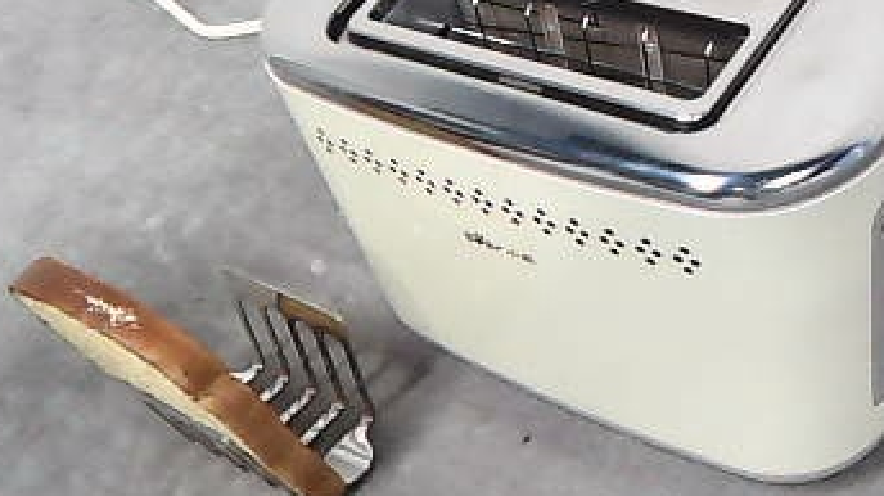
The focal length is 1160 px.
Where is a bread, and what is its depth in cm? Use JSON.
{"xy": [114, 330], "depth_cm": 42.6}
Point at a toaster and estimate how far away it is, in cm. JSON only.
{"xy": [636, 106], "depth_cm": 35.8}
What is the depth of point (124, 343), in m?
0.425
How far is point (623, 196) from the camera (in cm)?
35.4
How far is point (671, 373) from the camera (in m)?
0.426
